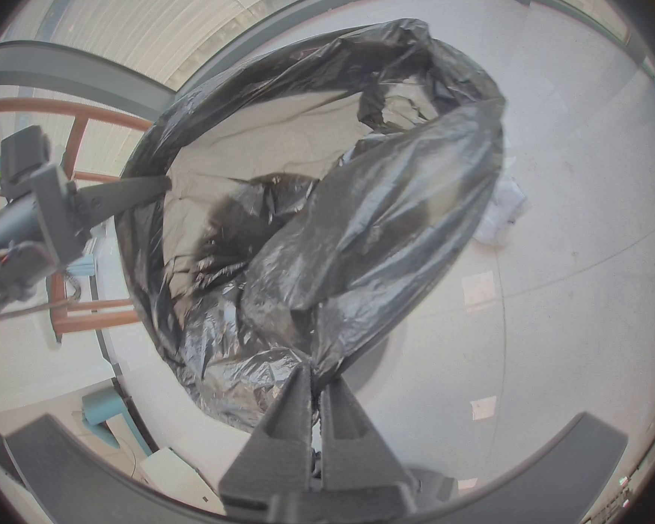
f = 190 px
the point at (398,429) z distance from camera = 344 millimetres
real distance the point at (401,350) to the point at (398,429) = 215 millimetres
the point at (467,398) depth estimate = 296 millimetres
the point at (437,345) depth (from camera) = 322 millimetres
